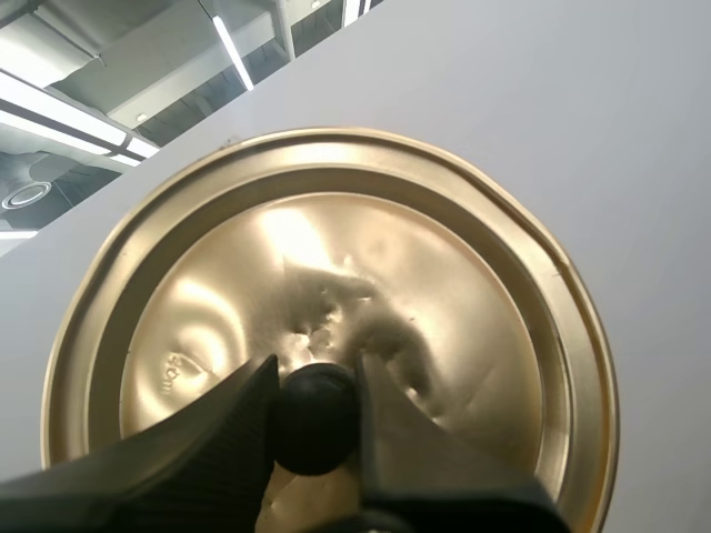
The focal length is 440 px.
Operator: Is it the case that pixel (650, 479) lies farther from the camera than pixel (439, 43)? True or false?
Robot: False
Operator: Can you tell how far pixel (560, 191) is from the camera? (in m) Leave out the unit.
Robot: 0.371
Operator: the camera and pixel (653, 303) less than 0.8 meters apart? True or false?
Robot: True
Operator: i need the depth for pixel (641, 515)
(in m) Leave out the unit.
Robot: 0.338
Operator: is the camera less than 0.14 meters away from pixel (28, 315)
True or false?
Robot: False
Operator: How far is pixel (583, 48) from me, looking through this camera? (in m) Leave out the unit.
Robot: 0.397
Operator: how far is pixel (650, 479) from pixel (653, 303) in real life
(in m) Leave out the unit.
Robot: 0.139
